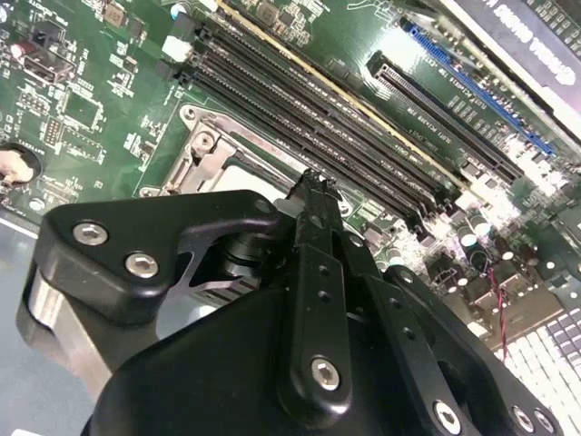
Depth reading at the socket at (204, 158), in inches? -> 7.0
how far away is the spot at pixel (423, 52) from the camera in this shot
Answer in inches. -> 5.9
Determine whether the spot at pixel (71, 158) is located at a distance greater than 16 in from the camera. -> No.
Which has the lower depth value, the spot at pixel (16, 177) or the spot at pixel (516, 129)? -> spot at pixel (516, 129)
what is distance of the spot at pixel (471, 155) to the camera
Answer in inches. -> 6.7
Quick one: depth of the spot at pixel (349, 23), in inches? -> 5.7
Distance between the socket at (204, 158) and the spot at pixel (471, 155) please
Answer in inches. -> 5.1
Report the depth value at the spot at pixel (104, 14). Answer in inches. -> 5.9
